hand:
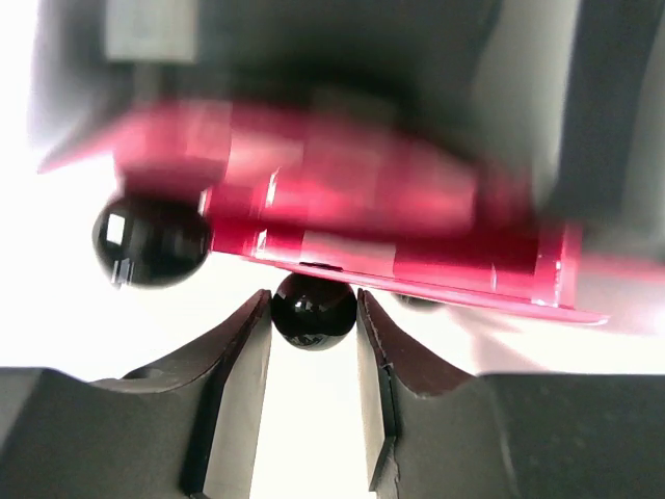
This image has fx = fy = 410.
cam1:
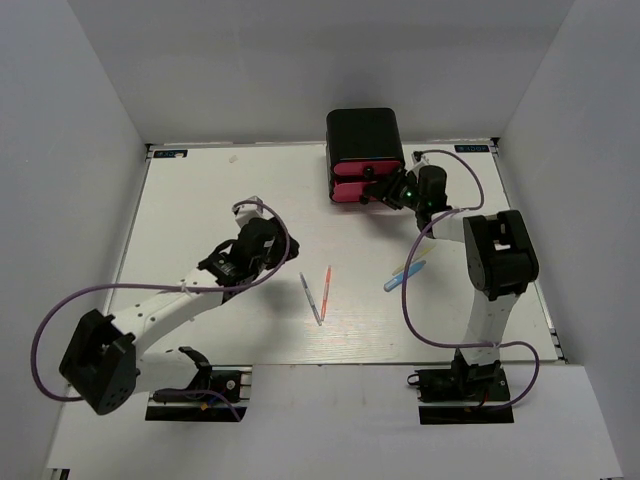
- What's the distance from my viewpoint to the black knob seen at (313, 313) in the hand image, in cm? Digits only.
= 13.4
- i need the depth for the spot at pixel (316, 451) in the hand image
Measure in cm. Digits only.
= 27.4
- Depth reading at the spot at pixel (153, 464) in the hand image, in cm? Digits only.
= 5.6
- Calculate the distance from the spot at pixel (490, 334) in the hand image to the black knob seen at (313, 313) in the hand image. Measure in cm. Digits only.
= 10.1
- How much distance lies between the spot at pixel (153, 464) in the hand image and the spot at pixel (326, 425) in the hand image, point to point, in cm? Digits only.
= 23.1
